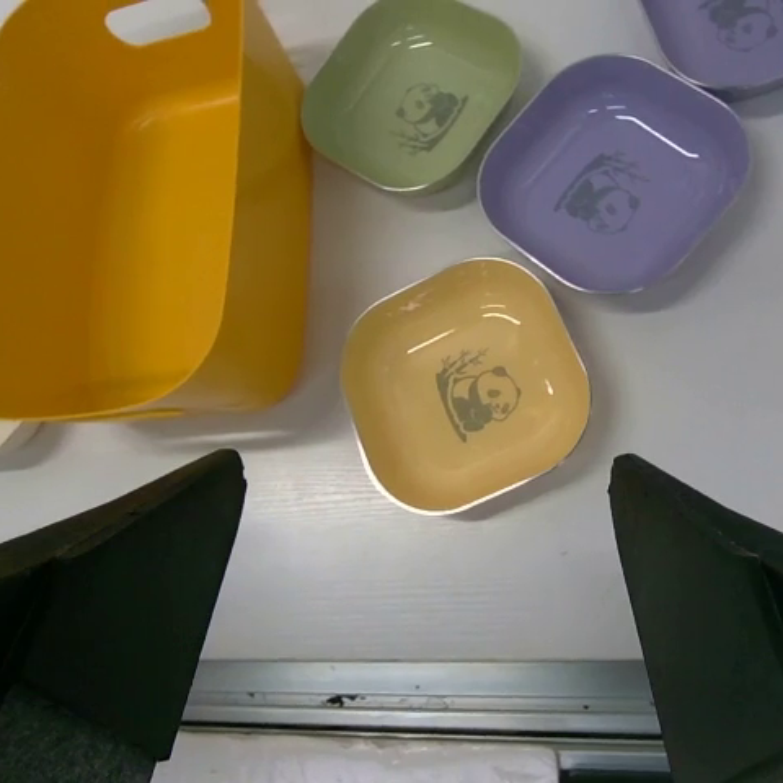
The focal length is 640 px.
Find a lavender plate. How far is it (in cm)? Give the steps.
Position in the image: (609, 178)
Opposite edges: (538, 261), (688, 85)
Size in pixels = sqrt((688 - 538)^2 + (261 - 85)^2) = 231 px
True size: about 14.1 cm
Distance from the camera = focal length * true size / size in pixels = 640 * 14.1 / 231 = 39.1 cm
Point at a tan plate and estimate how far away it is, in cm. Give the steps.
Position in the image: (464, 379)
Opposite edges: (358, 436), (569, 336)
Size in pixels = sqrt((569 - 358)^2 + (436 - 336)^2) = 233 px
True size: about 14.4 cm
Distance from the camera = focal length * true size / size in pixels = 640 * 14.4 / 233 = 39.6 cm
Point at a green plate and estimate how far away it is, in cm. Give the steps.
Position in the image: (421, 74)
Opposite edges: (341, 39), (482, 136)
Size in pixels = sqrt((482 - 341)^2 + (136 - 39)^2) = 171 px
True size: about 12.9 cm
Distance from the camera = focal length * true size / size in pixels = 640 * 12.9 / 171 = 48.3 cm
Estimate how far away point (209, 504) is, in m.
0.130
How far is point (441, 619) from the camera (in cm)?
39.3
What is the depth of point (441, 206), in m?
0.452
